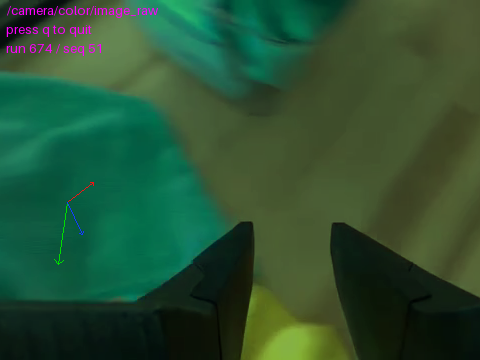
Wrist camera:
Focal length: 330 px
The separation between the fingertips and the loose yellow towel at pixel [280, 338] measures 13.4 cm.
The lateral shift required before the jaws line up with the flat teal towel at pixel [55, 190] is 15.6 cm to the left.
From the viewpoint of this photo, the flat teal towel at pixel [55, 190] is 22.1 cm away.
